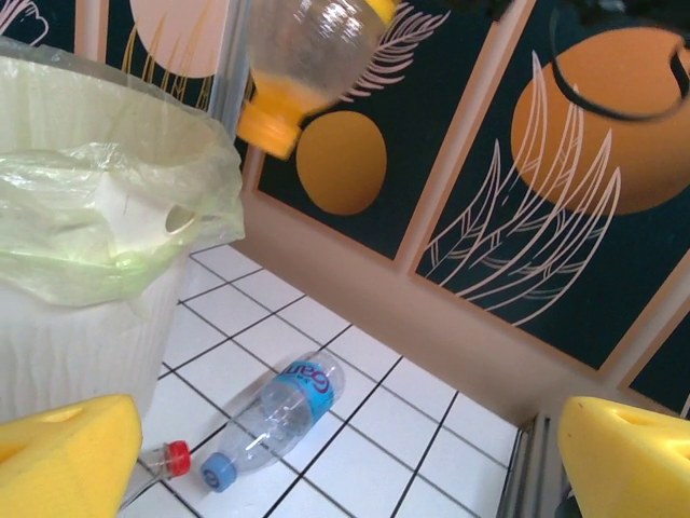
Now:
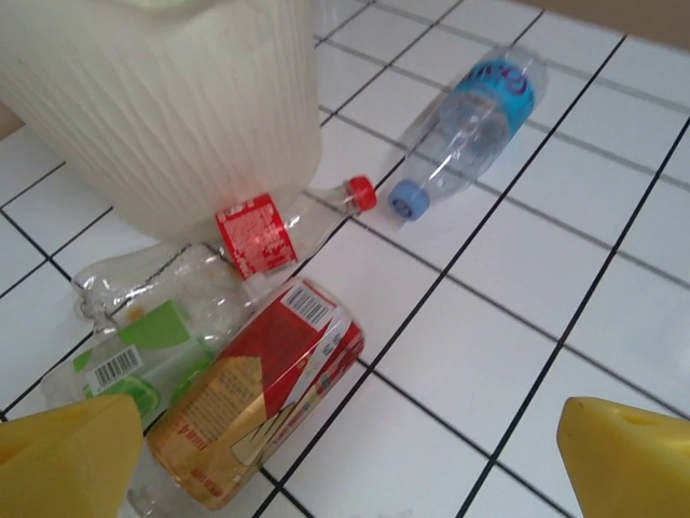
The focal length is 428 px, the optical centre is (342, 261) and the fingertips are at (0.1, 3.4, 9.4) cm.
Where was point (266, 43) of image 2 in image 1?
[135, 329]
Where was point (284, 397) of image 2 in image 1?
out of view
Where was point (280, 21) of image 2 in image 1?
[152, 315]
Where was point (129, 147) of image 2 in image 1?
out of view
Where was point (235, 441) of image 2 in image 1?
out of view
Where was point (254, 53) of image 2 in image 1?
[122, 334]
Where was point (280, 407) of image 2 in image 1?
out of view
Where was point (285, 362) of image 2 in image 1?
out of view
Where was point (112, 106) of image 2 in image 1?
out of view
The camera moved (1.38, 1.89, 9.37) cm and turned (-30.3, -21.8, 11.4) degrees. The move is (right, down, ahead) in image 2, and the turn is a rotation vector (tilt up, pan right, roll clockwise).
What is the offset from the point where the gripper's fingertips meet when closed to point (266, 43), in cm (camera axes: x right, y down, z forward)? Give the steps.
In image 1: (135, 329)
Lens distortion: small
Corrected for the turn = (135, 329) rotated by (30.3, 21.8, -11.4) degrees = (304, 121)
Parallax in y = 121 - 43 = 78 px
Pixels from centre = 121 - 261 = -140 px
Depth = (focal length * move down - pixels from centre * move ahead) / parallax = (428 * 1.89 - (-140) * 9.37) / 78 = (808.92 - (-1311.8)) / 78 = 2120.72 / 78 = 27.2 cm
Right of the camera ~ -4.9 cm
Down from the camera ~ -14.0 cm
From the fingertips = (right, down, depth) - fingertips = (-4.9, -14.0, 27.2) - (0.1, 3.4, 9.4) = (-5.0, -17.4, 17.8) cm
If I closed now, would that point be between the fingertips? no
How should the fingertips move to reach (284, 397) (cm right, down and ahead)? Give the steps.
In image 1: out of view, so can't triangulate
Depth by eye ~ 25.1 cm
Right of the camera = (x - centre x) * depth / focal length = (284 - 342) * 25.1 / 428 = -3.4 cm
Down from the camera = (y - centre y) * depth / focal length = (397 - 261) * 25.1 / 428 = 8.0 cm
From the fingertips = (right, down, depth) - fingertips = (-3.4, 8.0, 25.1) - (0.1, 3.4, 9.4) = (-3.5, 4.6, 15.7) cm
If I closed now, would that point be between the fingertips? no
